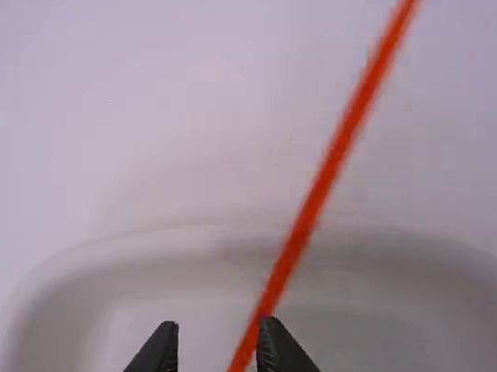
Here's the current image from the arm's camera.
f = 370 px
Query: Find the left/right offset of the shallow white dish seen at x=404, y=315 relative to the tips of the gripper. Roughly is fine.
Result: 7 cm right
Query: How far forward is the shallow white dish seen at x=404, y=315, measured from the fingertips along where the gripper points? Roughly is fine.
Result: about 3 cm
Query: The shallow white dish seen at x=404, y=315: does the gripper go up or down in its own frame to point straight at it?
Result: down
